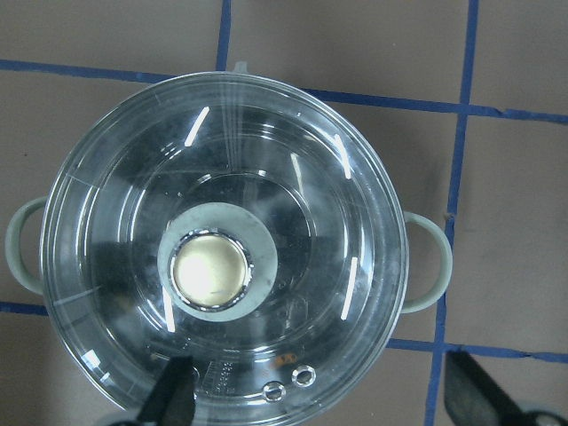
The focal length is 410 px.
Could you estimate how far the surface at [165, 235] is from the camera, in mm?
about 238 millimeters

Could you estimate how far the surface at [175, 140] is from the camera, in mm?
about 297 millimeters

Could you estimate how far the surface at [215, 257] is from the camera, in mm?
about 215 millimeters

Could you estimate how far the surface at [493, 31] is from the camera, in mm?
about 404 millimeters

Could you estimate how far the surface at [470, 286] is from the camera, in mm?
about 412 millimeters

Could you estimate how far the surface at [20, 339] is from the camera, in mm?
about 408 millimeters

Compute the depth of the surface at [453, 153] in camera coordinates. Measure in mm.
about 407 millimeters

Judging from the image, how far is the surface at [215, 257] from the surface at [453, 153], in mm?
about 291 millimeters

